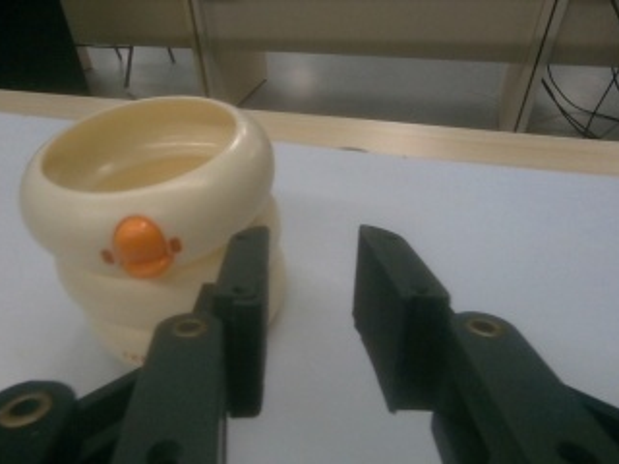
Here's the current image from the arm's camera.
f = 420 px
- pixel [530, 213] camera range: 28.5 cm
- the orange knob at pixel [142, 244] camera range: 13.3 cm
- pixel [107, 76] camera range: 215.5 cm
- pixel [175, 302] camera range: 16.2 cm
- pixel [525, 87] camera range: 149.3 cm
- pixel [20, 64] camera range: 102.7 cm
